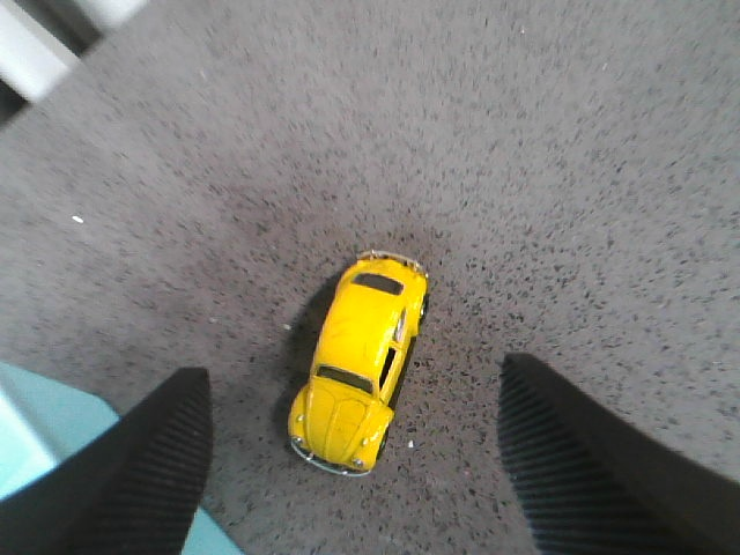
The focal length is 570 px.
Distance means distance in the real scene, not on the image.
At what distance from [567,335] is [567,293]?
0.94 inches

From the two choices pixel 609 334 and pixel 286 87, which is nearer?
pixel 609 334

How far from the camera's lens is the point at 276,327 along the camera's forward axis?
33.9 centimetres

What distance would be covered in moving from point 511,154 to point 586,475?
0.288m

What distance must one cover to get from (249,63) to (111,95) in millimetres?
109

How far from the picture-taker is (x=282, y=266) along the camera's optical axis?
0.353m

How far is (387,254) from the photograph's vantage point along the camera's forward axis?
32.9 cm

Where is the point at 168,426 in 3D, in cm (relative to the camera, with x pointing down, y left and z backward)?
(2.8, 3.2, -9.0)

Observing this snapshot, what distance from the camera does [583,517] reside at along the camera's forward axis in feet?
0.265

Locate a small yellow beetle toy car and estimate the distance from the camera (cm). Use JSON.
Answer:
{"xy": [359, 363], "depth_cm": 27.3}

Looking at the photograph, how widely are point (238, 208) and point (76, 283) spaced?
0.387ft

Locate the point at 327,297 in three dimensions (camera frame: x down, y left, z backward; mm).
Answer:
(28, 26, -340)

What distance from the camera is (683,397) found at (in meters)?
0.286

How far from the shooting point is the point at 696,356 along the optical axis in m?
0.292

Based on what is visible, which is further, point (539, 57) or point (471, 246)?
point (539, 57)

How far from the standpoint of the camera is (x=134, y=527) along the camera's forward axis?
80 millimetres

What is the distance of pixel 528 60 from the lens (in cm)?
36.4

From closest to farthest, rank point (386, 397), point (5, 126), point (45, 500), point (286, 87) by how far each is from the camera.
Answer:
point (45, 500), point (386, 397), point (286, 87), point (5, 126)
